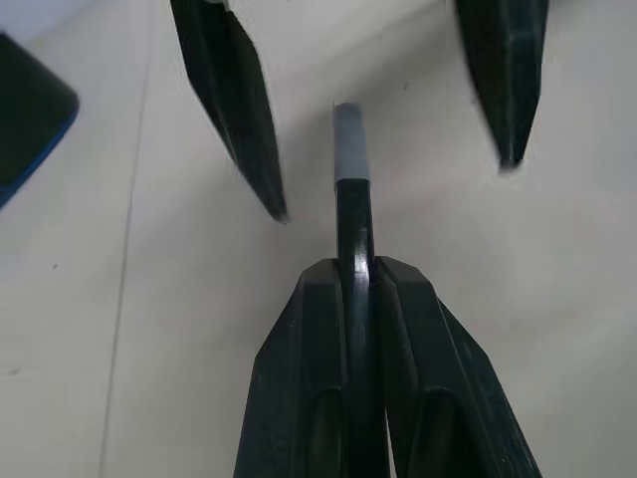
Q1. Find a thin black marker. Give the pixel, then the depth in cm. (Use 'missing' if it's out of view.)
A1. (354,230), 9.6 cm

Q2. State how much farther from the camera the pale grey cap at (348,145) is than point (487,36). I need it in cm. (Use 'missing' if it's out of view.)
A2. 2.7

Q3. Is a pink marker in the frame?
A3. no

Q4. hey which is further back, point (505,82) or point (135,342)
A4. point (135,342)

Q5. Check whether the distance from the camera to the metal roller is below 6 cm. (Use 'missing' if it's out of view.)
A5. missing

